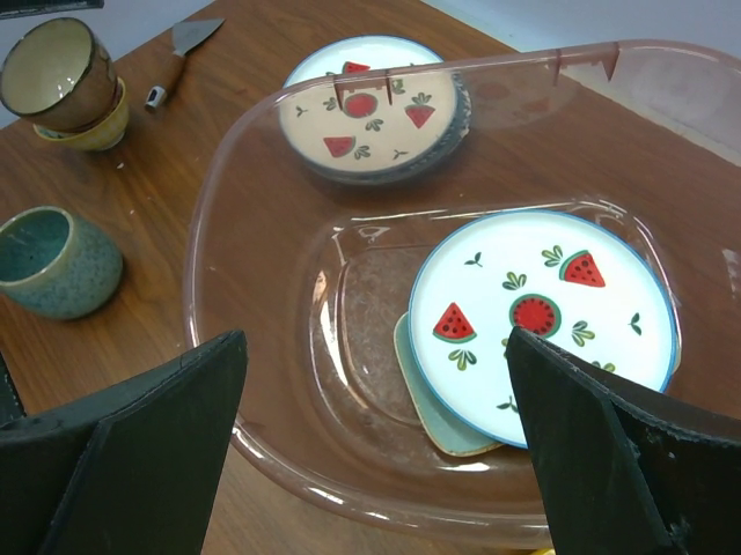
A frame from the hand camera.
How far is the grey-teal mug from the closed-fingertip point along each camera axis (x right, y down, z forward)? Report x, y, z in centimetres, measured from the fingertips.
Answer: (-29.7, -3.6, 27.1)
